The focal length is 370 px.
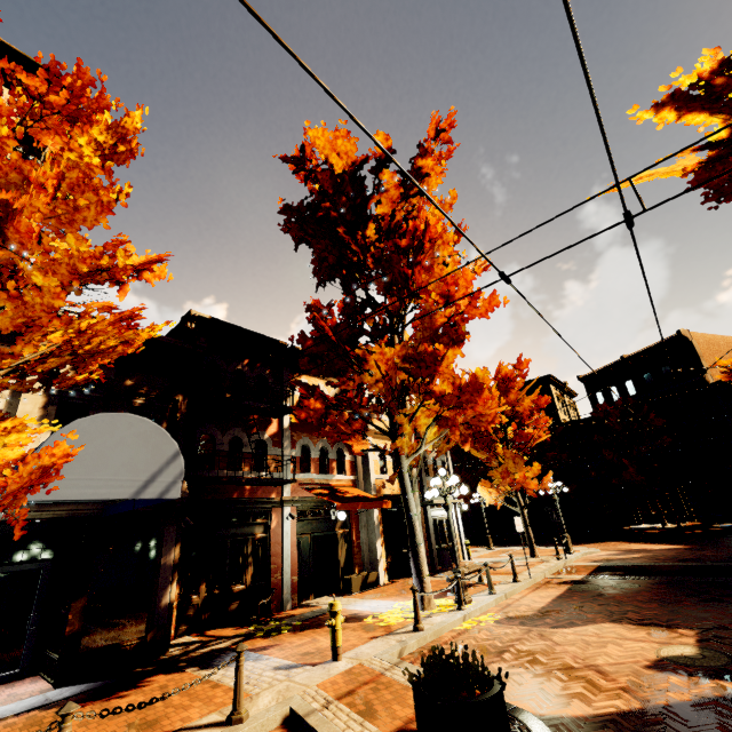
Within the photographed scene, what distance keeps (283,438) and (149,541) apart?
5.65 m

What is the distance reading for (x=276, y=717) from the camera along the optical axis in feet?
16.7

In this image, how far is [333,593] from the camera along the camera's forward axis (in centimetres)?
1408

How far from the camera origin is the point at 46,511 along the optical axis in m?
7.46

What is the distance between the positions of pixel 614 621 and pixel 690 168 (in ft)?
31.6

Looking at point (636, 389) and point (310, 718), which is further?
point (636, 389)

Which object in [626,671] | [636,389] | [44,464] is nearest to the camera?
[44,464]

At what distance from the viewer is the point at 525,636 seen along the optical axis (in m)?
7.66

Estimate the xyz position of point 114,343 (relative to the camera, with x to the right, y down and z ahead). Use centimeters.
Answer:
(-415, -37, 604)

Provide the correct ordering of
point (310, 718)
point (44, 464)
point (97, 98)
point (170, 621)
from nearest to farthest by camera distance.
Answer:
point (44, 464)
point (310, 718)
point (97, 98)
point (170, 621)

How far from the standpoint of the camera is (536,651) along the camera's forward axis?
6.83m

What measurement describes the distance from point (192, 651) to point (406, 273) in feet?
34.0

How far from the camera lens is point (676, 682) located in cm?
523

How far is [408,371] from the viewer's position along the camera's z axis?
10172 mm

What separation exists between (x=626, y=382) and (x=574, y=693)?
36439 mm

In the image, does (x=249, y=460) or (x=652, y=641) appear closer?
(x=652, y=641)

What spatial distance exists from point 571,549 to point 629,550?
124 inches

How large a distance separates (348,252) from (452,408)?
6.34m

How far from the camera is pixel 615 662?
6.04 m

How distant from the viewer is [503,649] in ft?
23.2

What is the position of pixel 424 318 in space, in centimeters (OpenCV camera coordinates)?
(159, -128, 988)

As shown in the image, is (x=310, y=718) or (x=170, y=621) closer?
(x=310, y=718)

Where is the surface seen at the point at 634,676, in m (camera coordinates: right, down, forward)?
(4.05, 4.69, 5.53)
